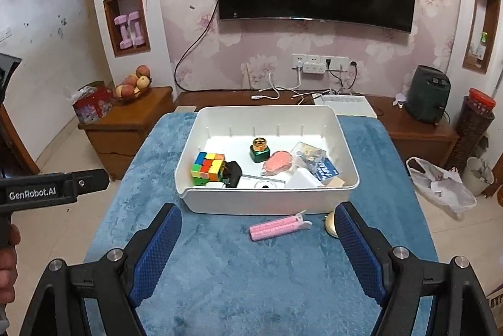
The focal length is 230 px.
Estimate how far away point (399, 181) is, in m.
0.452
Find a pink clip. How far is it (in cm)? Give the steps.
Position in the image: (276, 228)
Edges: (249, 234), (306, 220)
Span in the image = sqrt((306 - 249)^2 + (234 - 220)^2) = 59 px
True span ≈ 9.8 cm
Depth = focal length * true span / span in the image = 230 * 9.8 / 59 = 38.2 cm
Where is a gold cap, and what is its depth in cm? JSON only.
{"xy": [260, 142], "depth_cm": 50.9}
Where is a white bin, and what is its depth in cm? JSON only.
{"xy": [267, 201], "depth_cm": 37.6}
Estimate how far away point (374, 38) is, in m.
1.132
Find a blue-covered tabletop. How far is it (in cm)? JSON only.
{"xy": [255, 311], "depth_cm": 27.7}
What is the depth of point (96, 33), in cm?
201.3
